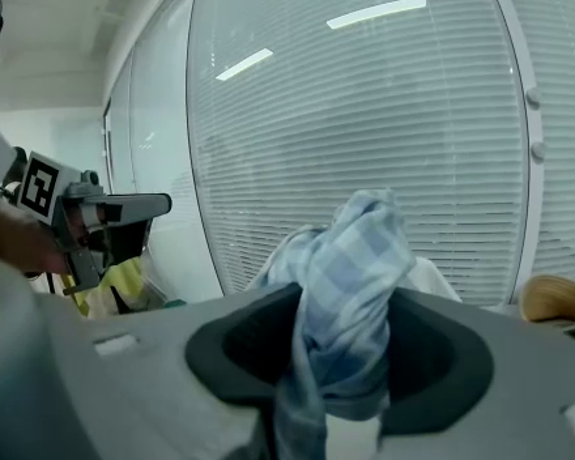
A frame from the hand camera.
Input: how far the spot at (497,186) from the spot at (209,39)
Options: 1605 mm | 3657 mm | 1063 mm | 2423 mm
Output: 1063 mm
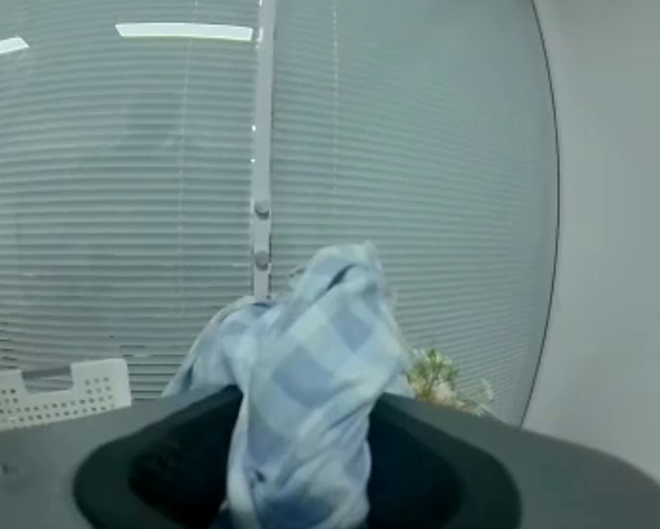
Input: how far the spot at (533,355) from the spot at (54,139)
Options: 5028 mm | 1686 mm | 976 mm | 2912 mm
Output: 1686 mm
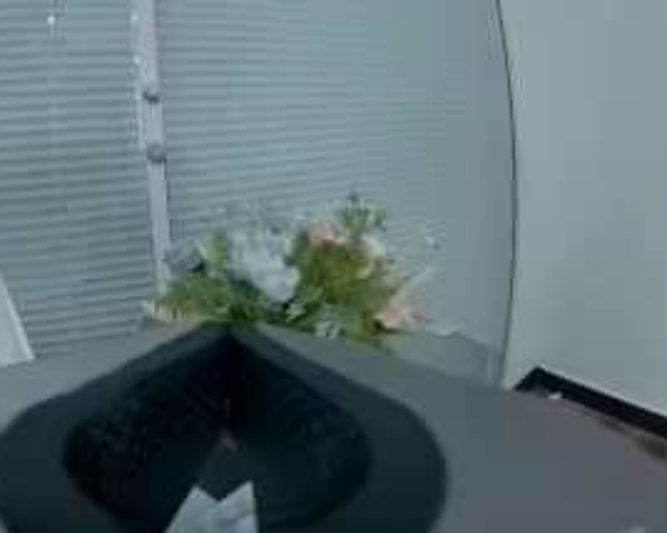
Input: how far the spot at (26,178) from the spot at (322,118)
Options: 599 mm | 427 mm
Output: 599 mm
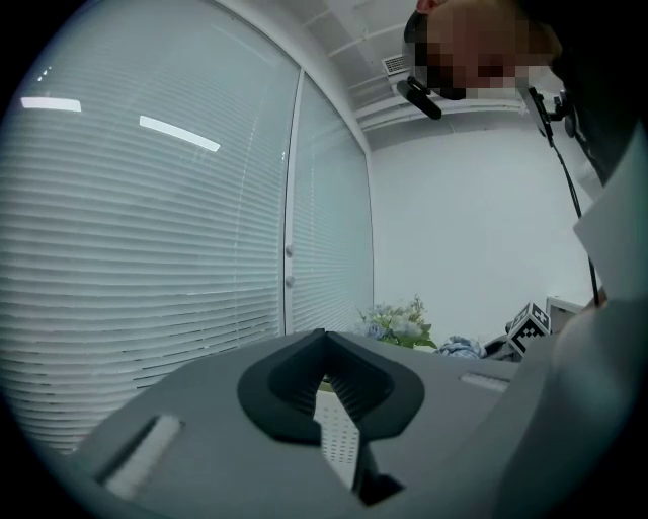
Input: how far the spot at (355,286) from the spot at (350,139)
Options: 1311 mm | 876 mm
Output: 1311 mm
